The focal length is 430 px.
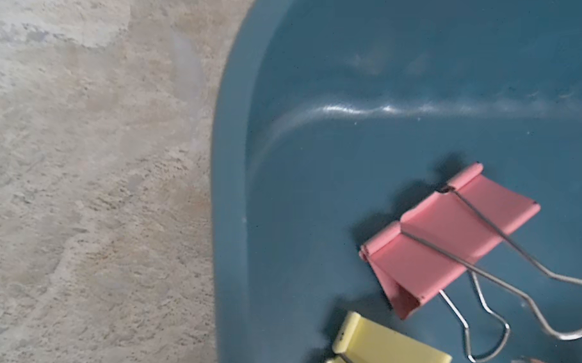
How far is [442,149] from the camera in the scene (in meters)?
0.14

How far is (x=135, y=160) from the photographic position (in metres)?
0.12

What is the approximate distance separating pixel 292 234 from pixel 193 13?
69 mm

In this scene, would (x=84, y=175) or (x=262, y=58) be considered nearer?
(x=262, y=58)

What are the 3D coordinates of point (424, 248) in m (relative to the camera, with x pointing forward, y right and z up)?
(0.131, 0.040, -0.020)

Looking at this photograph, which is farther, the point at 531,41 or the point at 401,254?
the point at 531,41

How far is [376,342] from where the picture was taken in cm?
12.5

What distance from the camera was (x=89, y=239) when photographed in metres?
0.12

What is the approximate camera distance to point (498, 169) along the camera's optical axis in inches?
5.79

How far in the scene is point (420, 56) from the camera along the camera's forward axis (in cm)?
13.9

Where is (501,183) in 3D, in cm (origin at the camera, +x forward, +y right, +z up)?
(14.7, 6.8, -0.2)

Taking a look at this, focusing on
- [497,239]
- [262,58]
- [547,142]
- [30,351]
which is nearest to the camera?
[262,58]

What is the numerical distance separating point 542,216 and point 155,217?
0.419 ft

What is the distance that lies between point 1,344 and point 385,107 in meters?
0.13

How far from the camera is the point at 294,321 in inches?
4.82

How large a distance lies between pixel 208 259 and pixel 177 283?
0.01 meters

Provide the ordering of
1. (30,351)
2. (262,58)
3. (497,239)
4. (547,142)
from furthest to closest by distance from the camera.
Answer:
1. (547,142)
2. (497,239)
3. (30,351)
4. (262,58)

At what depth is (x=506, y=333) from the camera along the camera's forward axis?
0.14 meters

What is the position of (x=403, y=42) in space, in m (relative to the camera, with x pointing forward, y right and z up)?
(0.136, 0.033, 0.037)

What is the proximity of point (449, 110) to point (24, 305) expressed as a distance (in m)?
0.14

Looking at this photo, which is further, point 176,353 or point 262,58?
point 176,353

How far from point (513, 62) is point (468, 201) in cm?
4.3

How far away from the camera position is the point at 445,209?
13.7 centimetres
